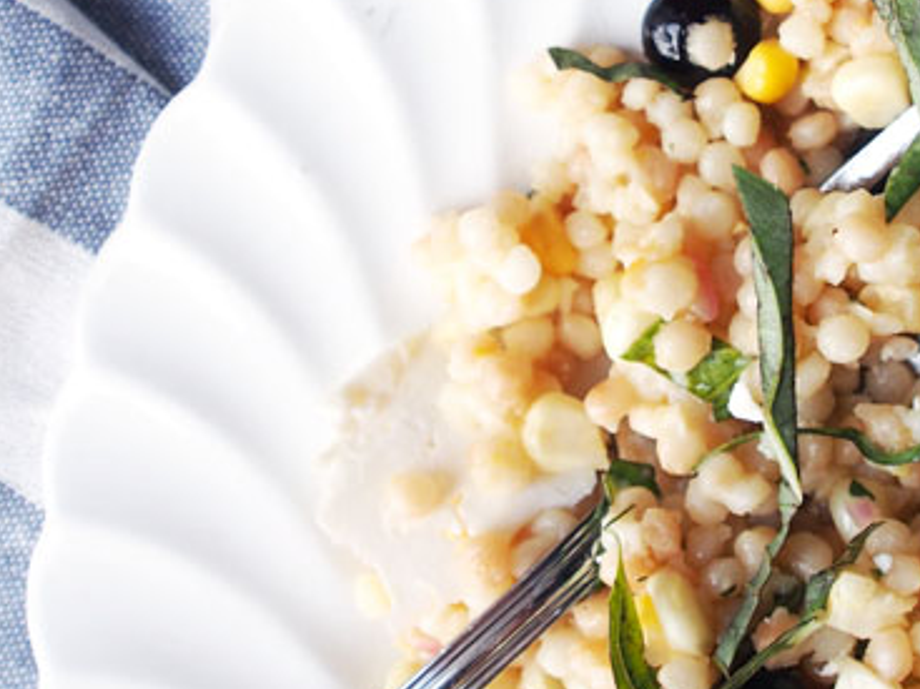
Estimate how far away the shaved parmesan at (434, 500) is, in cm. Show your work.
Edges: (591, 471), (428, 635)
Physical span ≈ 3.1 cm
Span in the image = √((591 − 428)² + (635 − 471)²) = 231 px
Focal length ≈ 2070 px
Distance from the camera = focal length × physical span / span in the image = 2070 × 3.1 / 231 = 27.8 cm
